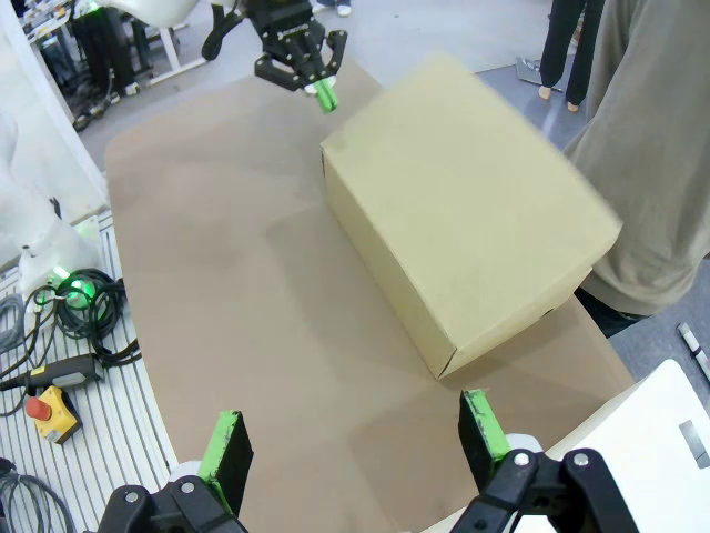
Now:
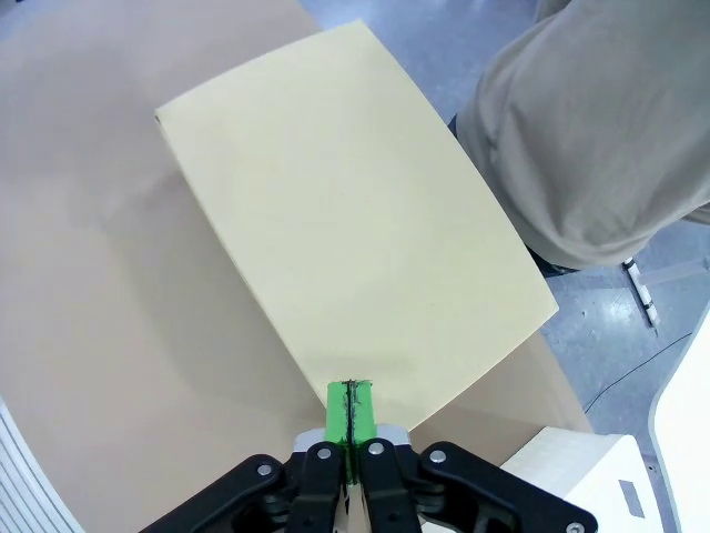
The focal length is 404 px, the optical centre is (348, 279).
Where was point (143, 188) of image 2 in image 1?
[312, 193]
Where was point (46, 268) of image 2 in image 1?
[214, 238]
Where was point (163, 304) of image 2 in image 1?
[318, 269]
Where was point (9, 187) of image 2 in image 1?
[185, 181]
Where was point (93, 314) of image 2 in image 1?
[253, 273]
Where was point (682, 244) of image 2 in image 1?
out of view
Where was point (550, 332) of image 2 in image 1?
hidden
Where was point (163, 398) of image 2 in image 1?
[302, 337]
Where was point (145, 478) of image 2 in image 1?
[263, 406]
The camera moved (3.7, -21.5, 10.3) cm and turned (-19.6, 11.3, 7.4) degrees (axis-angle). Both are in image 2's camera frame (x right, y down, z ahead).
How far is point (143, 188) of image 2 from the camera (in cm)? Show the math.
In image 1: (312, 193)
Lens distortion: too large to triangulate
Depth by eye ~ 42.9 cm
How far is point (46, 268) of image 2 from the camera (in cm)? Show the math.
In image 1: (214, 238)
Lens distortion: too large to triangulate
Depth by eye ~ 42.2 cm
